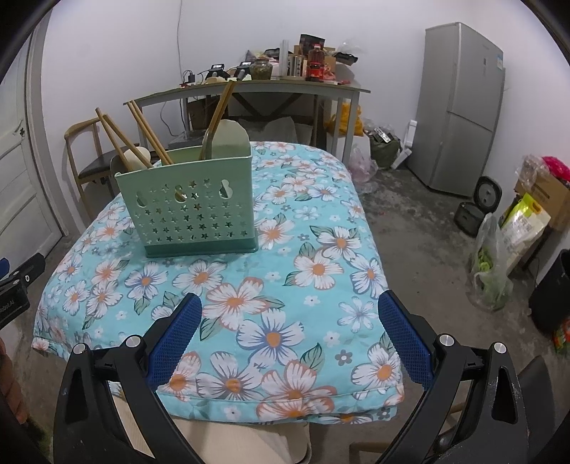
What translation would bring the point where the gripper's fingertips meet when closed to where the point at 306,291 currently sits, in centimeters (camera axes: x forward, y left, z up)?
(12.1, -1.6, -3.0)

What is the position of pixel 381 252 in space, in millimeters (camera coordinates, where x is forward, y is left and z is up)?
(1027, -447, -90)

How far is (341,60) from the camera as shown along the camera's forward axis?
4.465ft

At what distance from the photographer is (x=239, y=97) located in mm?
1516

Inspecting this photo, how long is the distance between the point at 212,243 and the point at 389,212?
4.155ft

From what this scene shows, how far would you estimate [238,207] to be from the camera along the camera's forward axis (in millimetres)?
260

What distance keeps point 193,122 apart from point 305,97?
3.013ft

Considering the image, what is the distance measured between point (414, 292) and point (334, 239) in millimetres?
743

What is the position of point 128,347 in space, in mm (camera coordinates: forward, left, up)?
(55, 59, -41)

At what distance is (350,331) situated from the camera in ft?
0.703

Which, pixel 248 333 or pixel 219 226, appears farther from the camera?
pixel 219 226

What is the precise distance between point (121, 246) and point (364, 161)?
4.979 ft

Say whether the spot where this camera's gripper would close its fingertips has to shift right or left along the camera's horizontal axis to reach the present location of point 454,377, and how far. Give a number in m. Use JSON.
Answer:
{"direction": "right", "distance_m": 0.050}

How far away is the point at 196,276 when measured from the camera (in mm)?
260

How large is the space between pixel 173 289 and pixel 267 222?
0.584 feet

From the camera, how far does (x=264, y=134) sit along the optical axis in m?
1.289

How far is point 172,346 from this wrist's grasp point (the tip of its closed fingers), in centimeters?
7.6

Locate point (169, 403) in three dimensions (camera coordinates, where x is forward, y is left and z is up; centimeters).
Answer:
(14.3, 12.2, -16.8)

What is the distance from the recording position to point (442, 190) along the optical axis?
1591mm

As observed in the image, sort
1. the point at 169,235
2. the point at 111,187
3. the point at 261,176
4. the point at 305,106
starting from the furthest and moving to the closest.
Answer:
the point at 305,106, the point at 111,187, the point at 261,176, the point at 169,235

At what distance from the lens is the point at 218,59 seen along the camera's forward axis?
1.542 m

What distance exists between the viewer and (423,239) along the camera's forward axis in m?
1.112

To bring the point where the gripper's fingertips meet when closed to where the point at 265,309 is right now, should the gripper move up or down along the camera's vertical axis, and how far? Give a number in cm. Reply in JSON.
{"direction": "down", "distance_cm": 4.6}

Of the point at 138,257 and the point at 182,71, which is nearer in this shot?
the point at 138,257

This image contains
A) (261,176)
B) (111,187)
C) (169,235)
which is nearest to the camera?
(169,235)

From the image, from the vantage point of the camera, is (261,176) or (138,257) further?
(261,176)

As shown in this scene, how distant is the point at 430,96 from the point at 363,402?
7.197 ft
